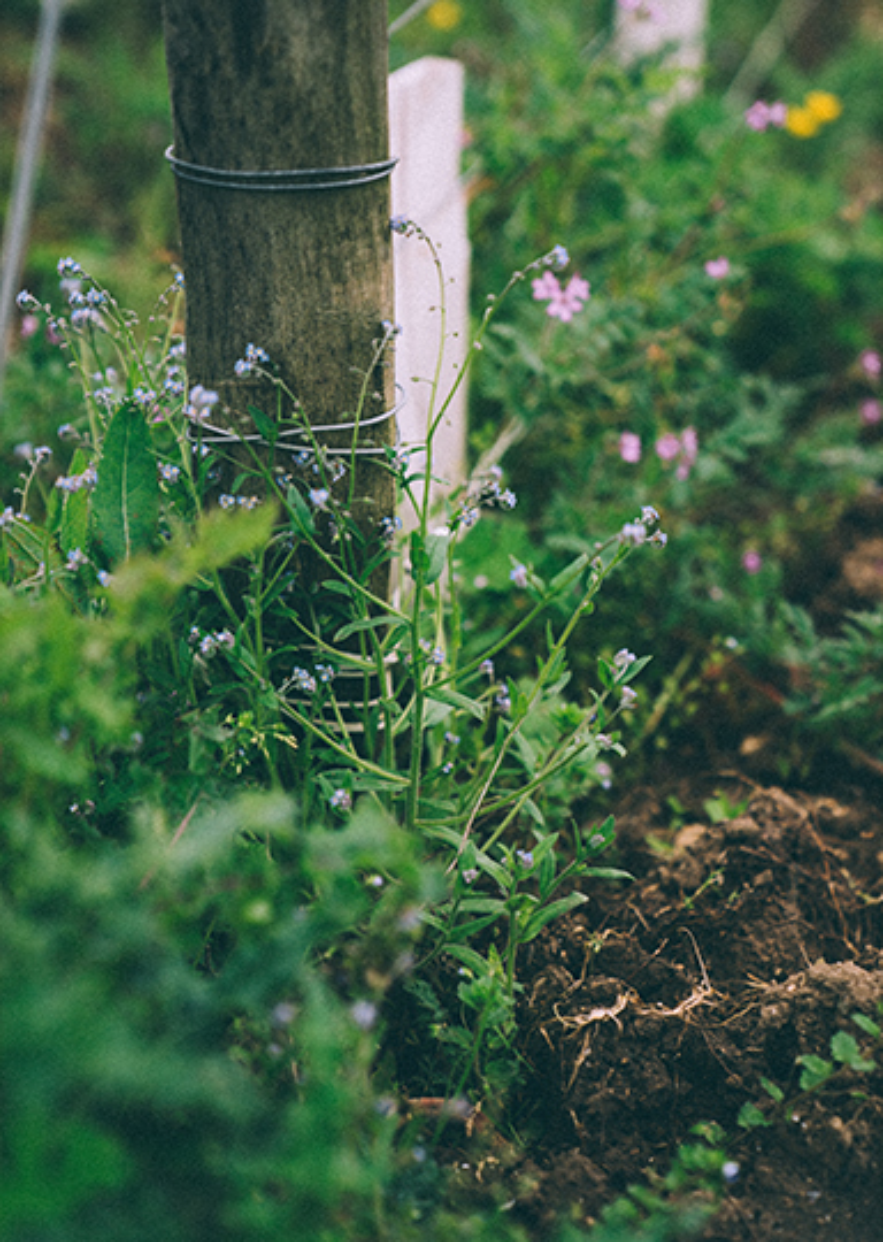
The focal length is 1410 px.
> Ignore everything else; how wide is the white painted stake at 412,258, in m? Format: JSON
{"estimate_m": 0.044}
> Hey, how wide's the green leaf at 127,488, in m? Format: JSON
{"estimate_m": 0.027}
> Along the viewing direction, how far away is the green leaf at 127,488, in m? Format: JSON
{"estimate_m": 0.623}
